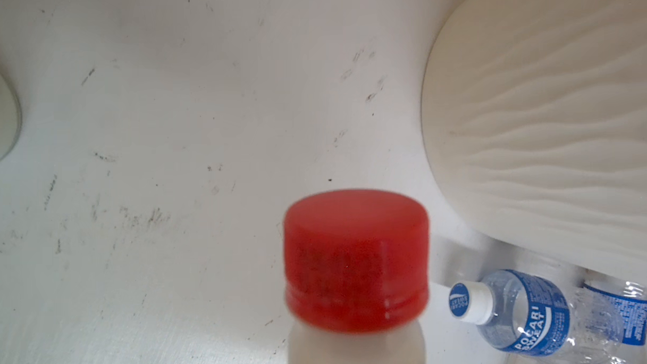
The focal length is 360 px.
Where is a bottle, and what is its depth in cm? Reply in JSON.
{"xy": [528, 321], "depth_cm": 26.9}
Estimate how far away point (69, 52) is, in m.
0.21
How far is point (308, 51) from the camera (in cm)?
25.6
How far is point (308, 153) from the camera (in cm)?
26.1
